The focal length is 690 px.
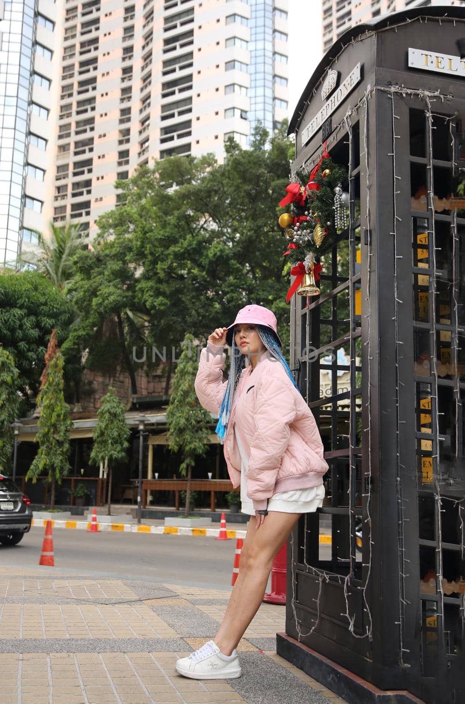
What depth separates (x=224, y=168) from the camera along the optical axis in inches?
1118

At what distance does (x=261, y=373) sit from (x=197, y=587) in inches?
186

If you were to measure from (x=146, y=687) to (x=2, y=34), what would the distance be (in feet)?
223

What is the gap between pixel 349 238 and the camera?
4008 mm

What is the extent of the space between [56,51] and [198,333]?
5763 centimetres

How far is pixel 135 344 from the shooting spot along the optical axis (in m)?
31.7

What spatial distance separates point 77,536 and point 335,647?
47.1ft

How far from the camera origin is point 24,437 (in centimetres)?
2923

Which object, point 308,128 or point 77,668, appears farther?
point 308,128

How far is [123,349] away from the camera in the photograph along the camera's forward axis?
32.0 meters

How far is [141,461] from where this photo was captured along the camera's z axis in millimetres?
21453

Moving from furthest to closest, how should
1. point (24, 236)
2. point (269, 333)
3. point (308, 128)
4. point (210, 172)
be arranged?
point (24, 236), point (210, 172), point (308, 128), point (269, 333)

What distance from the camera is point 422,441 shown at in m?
3.64

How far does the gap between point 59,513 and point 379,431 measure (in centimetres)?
2221

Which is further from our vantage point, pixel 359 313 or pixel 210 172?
pixel 210 172

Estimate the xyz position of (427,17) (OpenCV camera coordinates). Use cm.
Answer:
(108, -185, 382)

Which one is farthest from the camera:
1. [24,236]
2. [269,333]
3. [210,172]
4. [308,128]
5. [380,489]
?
[24,236]

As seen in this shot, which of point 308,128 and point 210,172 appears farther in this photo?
point 210,172

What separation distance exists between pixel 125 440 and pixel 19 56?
50.6 m

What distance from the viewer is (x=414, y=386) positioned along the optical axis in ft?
11.4

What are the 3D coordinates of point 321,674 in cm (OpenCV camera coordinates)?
(48, 174, 373)

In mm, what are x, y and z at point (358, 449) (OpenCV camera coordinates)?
(671, 518, 3686)

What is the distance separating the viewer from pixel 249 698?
337 cm
